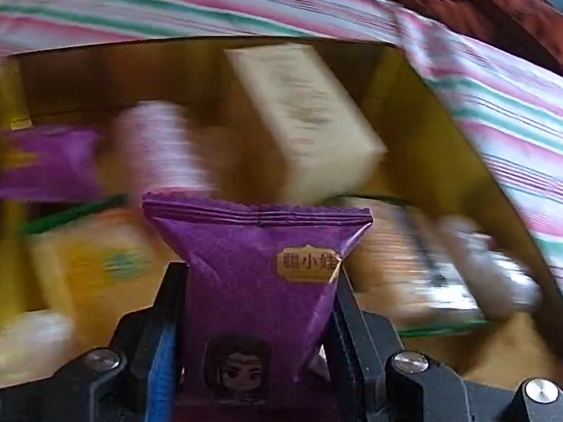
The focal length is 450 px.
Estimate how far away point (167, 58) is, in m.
0.27
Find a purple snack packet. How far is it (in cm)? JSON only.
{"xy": [265, 264], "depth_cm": 9.5}
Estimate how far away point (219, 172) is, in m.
0.24
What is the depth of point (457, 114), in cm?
36.6
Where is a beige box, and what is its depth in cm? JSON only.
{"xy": [310, 146], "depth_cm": 22.5}
